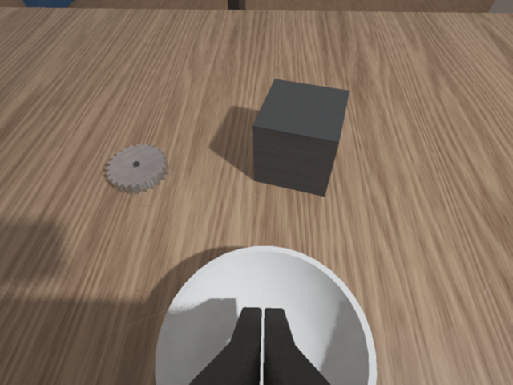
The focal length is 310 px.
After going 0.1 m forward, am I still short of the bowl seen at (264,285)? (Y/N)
N.
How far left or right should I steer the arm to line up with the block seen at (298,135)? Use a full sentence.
Lining my fingers up with the block seen at (298,135) takes a sideways move of 2.1 cm to the right.
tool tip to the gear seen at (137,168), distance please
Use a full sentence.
The straight-line distance between the gripper tips and the gear seen at (137,168) is 15.2 cm.
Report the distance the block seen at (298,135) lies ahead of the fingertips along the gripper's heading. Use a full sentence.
To be level with the block seen at (298,135), the gripper must still advance 5.4 cm.
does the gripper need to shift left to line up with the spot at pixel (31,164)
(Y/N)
Y.
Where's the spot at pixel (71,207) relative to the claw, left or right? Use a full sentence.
The spot at pixel (71,207) is positioned to the gripper's left.
